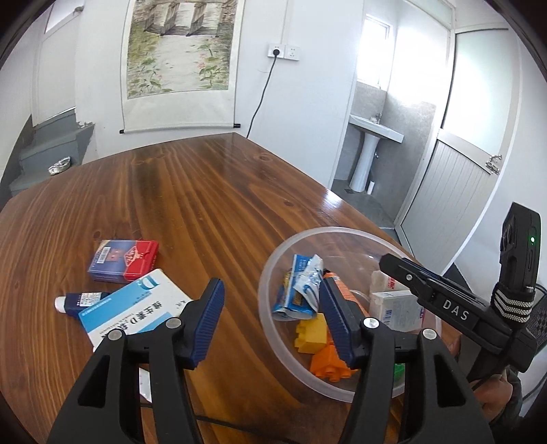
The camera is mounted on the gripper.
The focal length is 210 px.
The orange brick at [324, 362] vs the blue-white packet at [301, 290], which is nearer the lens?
orange brick

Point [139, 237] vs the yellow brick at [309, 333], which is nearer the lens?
yellow brick at [309, 333]

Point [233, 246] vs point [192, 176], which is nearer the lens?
point [233, 246]

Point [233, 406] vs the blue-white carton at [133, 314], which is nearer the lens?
point [233, 406]

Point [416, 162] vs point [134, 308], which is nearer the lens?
point [134, 308]

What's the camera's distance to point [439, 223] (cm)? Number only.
104.6

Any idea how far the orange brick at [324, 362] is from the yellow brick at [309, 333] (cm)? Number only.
3.0

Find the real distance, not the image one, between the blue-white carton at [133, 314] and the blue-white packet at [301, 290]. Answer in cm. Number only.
15.5

